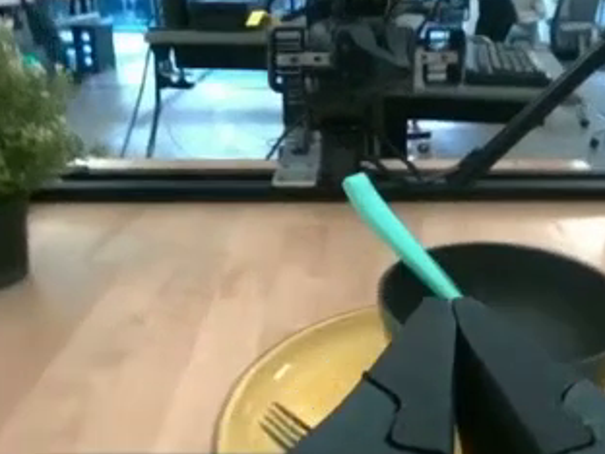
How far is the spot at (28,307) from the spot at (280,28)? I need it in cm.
Roughly 30.8cm
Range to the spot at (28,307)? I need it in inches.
Roughly 21.4in
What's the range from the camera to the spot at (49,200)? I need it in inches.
Roughly 30.8in
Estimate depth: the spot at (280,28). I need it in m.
Roughly 0.541m
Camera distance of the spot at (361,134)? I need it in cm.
Roughly 74.3cm
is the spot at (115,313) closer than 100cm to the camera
Yes
